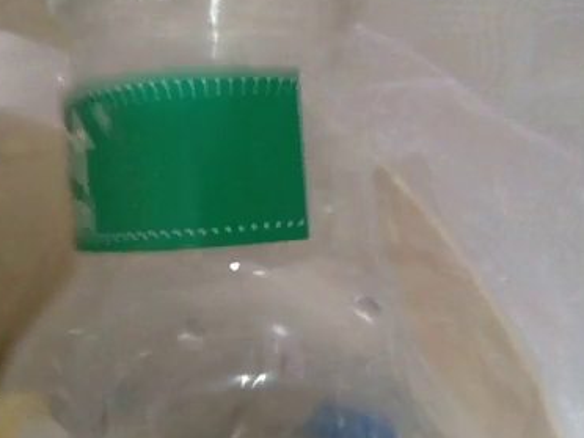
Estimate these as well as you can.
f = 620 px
1. Does the camera see the point at (18, 74) at a greater distance than the point at (401, 7)?
no
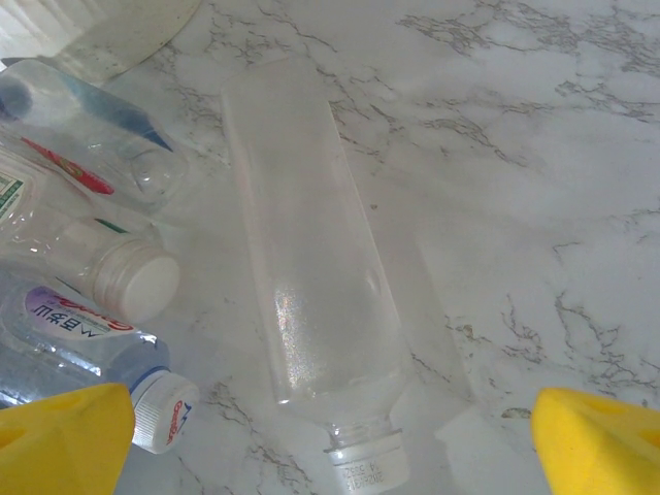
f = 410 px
2. Does the camera see the point at (550, 48) at a greater distance than the point at (319, 307)?
yes
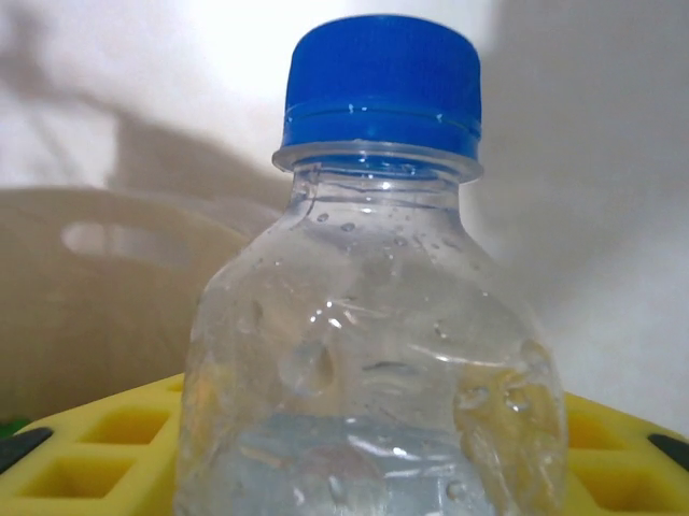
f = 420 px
3. Does the camera see the point at (74, 49) at a greater distance than the point at (57, 171)?
no
